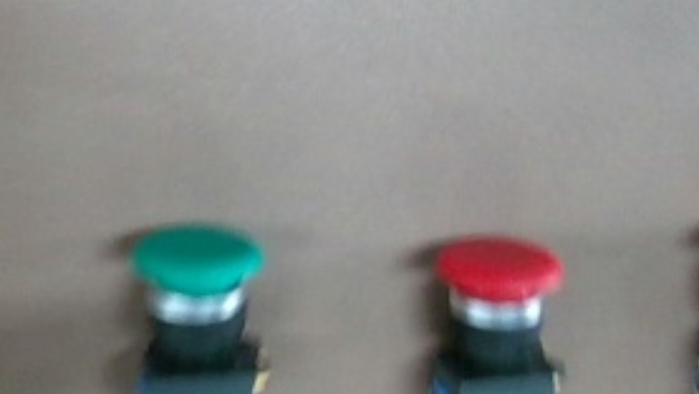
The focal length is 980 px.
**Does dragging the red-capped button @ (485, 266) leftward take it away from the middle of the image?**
no

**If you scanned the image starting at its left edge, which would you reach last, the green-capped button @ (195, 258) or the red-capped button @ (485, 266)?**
the red-capped button

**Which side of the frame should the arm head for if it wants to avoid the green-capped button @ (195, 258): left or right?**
right

